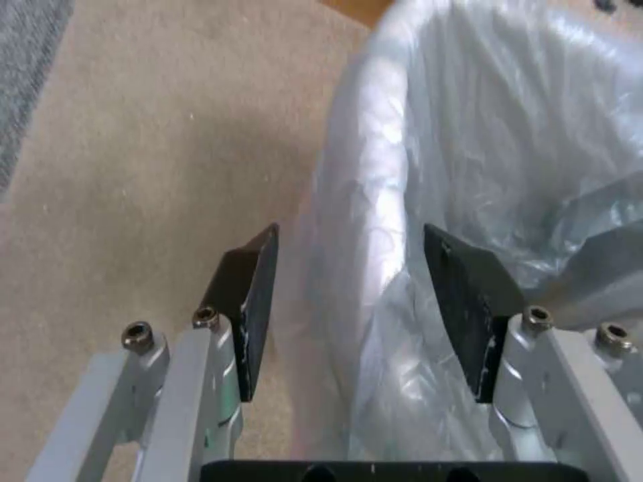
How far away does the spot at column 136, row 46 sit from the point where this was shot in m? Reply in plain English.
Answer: 0.348 meters or so.
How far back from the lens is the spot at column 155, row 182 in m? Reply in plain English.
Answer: Looks like 0.325 meters.
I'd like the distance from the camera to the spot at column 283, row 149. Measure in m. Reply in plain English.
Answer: It's about 0.367 meters away.
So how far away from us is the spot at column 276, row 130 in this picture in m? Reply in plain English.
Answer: I'd estimate 0.370 meters.
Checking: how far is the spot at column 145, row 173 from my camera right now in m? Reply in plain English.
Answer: I'd say 0.324 meters.
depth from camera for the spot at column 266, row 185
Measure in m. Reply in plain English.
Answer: Its depth is about 0.354 meters.
